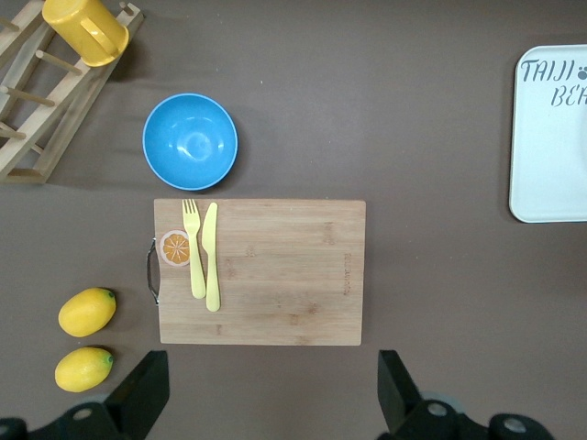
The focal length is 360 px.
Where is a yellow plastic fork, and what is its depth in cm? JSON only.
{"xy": [190, 208], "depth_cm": 54.6}
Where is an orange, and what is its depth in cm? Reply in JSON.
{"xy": [174, 247], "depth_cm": 55.4}
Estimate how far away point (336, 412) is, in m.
0.603
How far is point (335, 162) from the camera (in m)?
0.554
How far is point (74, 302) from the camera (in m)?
0.529
